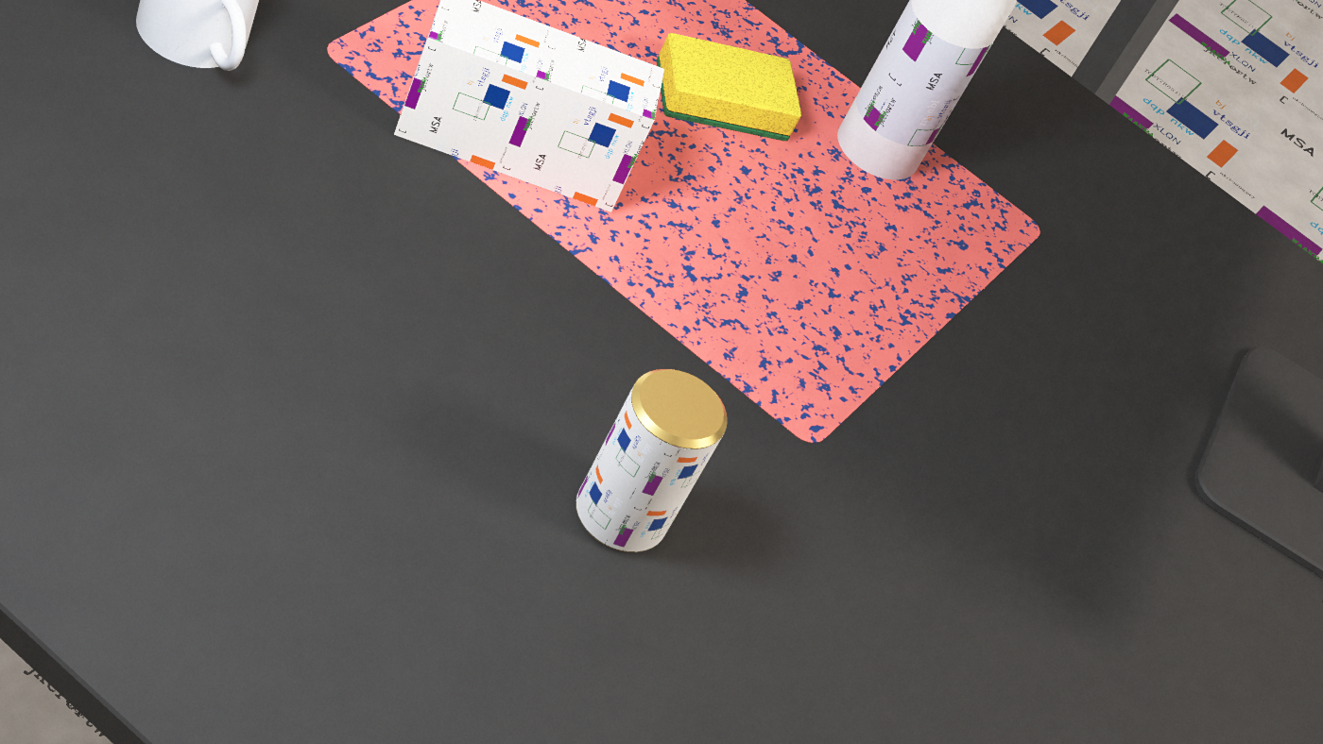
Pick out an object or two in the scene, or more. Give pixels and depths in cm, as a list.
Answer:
- sponge (728, 87): 175.4 cm
- can (650, 460): 135.8 cm

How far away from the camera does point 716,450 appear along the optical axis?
152.1cm

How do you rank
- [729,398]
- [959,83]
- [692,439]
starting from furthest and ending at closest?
[959,83] > [729,398] > [692,439]

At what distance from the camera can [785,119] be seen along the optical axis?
1.77 meters

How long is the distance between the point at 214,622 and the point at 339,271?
322 millimetres

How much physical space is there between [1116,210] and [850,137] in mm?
270

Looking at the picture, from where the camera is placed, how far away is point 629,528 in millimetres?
1405

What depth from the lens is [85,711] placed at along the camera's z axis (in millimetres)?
1235

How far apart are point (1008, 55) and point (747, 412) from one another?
607 millimetres

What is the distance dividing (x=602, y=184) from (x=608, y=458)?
1.038 feet

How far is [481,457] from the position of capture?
144.0 centimetres

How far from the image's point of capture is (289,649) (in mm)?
1286

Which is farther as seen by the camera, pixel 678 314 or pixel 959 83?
pixel 959 83

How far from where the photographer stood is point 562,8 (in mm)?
1800

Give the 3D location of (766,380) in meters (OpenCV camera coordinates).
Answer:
(0.079, 0.007, 1.587)

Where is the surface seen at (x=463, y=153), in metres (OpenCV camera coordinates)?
(-0.152, -0.168, 1.625)

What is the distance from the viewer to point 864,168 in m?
1.80

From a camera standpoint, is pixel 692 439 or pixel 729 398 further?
pixel 729 398
